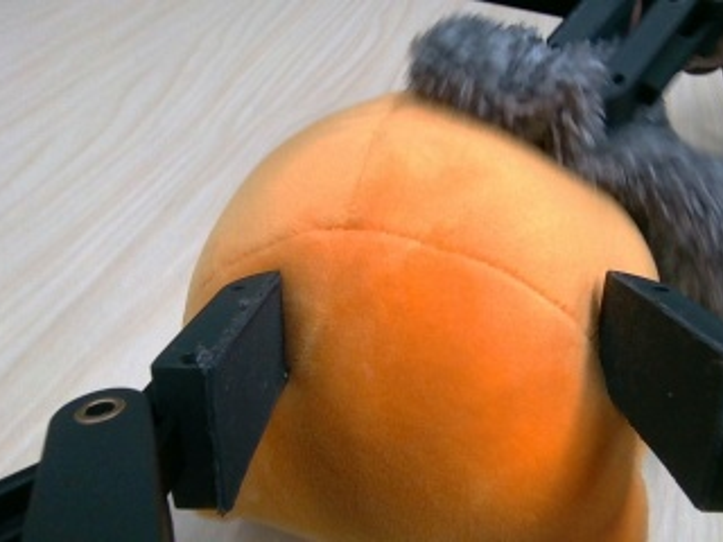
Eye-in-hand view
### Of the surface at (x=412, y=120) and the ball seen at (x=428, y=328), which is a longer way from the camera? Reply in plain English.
Of the surface at (x=412, y=120) and the ball seen at (x=428, y=328), the more remote from the camera is the surface at (x=412, y=120).

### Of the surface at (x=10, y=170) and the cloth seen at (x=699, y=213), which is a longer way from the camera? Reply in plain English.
Of the surface at (x=10, y=170) and the cloth seen at (x=699, y=213), the more remote from the camera is the surface at (x=10, y=170).

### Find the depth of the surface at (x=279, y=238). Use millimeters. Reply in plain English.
From where the picture was taken, the surface at (x=279, y=238) is about 94 mm away.

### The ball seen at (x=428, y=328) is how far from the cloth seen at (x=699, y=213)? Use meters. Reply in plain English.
Measured in 3D, the distance from the cloth seen at (x=699, y=213) to the ball seen at (x=428, y=328) is 0.085 m.

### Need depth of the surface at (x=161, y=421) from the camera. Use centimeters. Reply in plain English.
The range from the camera to the surface at (x=161, y=421) is 6.5 cm.

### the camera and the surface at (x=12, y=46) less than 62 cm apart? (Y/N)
Y.

